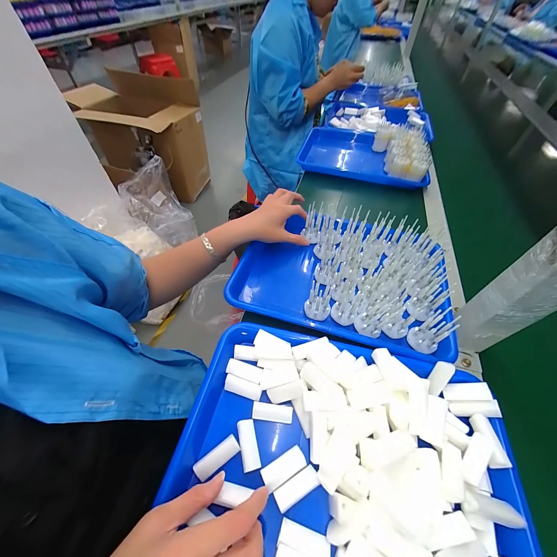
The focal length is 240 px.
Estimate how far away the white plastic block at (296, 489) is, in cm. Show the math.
Endpoints: (276, 504), (316, 472)
Physical span ≈ 5.0 cm
Span in pixels = √((316 − 276)² + (504 − 472)²) = 51 px
Distance = focal length × physical span ÷ span in pixels = 240 × 5.0 ÷ 51 = 23.5 cm
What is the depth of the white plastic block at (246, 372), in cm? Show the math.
Endpoints: (227, 364), (261, 377)
Physical span ≈ 4.5 cm
Span in pixels = √((261 − 227)² + (377 − 364)²) = 36 px
Distance = focal length × physical span ÷ span in pixels = 240 × 4.5 ÷ 36 = 30.0 cm
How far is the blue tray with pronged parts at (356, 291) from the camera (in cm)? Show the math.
Endpoints: (226, 283), (456, 349)
Physical span ≈ 39.6 cm
Span in pixels = √((456 − 226)² + (349 − 283)²) = 239 px
Distance = focal length × physical span ÷ span in pixels = 240 × 39.6 ÷ 239 = 39.8 cm
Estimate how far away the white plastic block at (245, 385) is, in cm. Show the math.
Endpoints: (224, 381), (261, 394)
Physical span ≈ 4.7 cm
Span in pixels = √((261 − 224)² + (394 − 381)²) = 39 px
Distance = focal length × physical span ÷ span in pixels = 240 × 4.7 ÷ 39 = 28.9 cm
